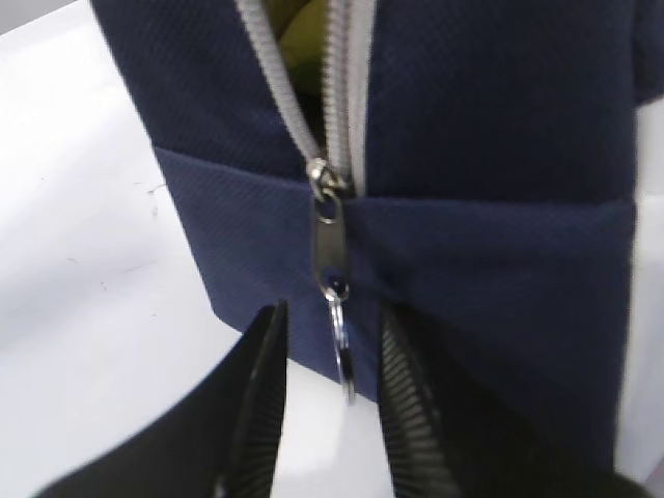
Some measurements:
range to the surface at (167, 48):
9.3 centimeters.
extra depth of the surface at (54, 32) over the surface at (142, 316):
32.1 centimeters.
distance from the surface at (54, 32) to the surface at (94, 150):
29.7 centimeters.
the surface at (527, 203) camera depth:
8.5 centimeters.
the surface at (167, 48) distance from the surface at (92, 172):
22.8 centimeters.
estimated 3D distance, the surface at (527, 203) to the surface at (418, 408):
3.8 centimeters.
